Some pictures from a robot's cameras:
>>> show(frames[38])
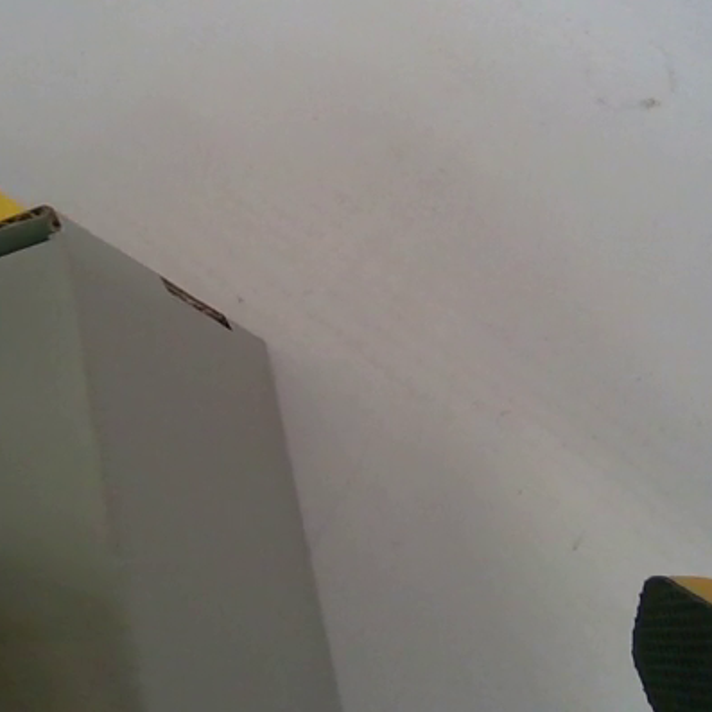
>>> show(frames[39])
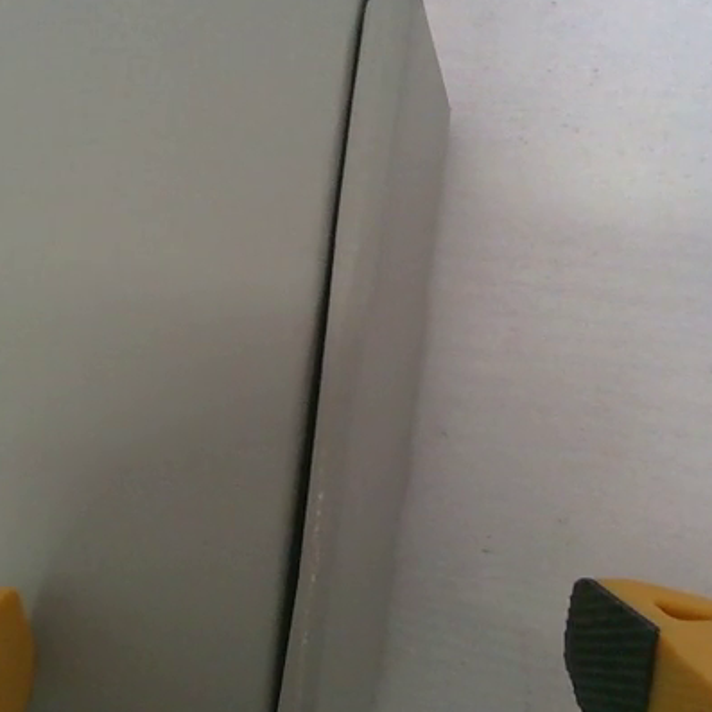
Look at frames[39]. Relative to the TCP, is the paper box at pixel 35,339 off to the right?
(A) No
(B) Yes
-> (A)
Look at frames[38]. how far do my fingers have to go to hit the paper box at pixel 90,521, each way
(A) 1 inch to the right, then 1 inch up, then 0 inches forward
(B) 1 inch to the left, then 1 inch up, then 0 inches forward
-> (B)
